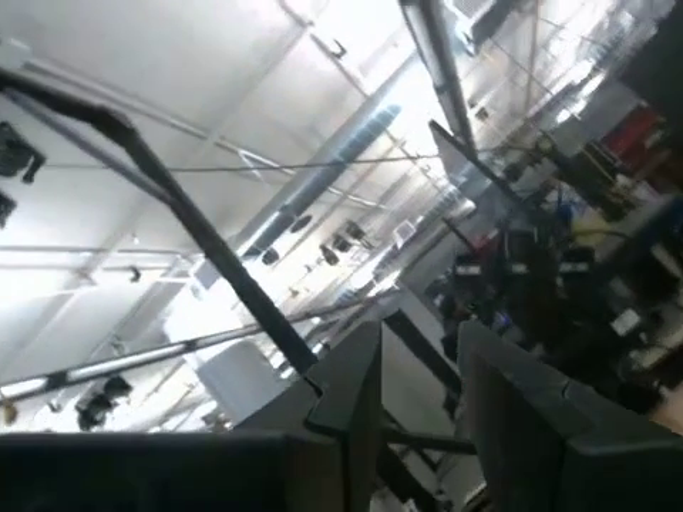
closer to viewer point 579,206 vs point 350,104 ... point 579,206
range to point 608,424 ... 0.06 m
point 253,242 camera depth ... 4.37 m
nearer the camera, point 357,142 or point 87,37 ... point 87,37
